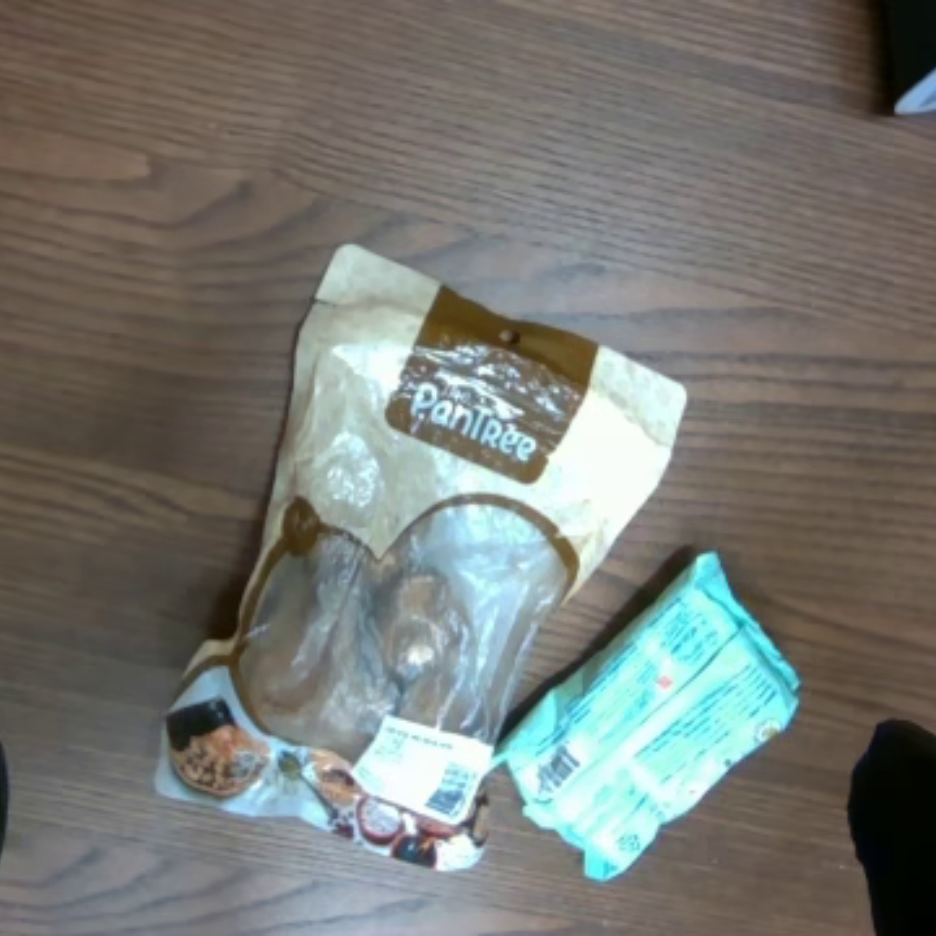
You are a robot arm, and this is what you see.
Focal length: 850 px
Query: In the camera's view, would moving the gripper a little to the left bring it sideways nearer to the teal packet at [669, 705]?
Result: No.
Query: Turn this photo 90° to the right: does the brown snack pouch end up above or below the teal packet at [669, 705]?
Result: Above.
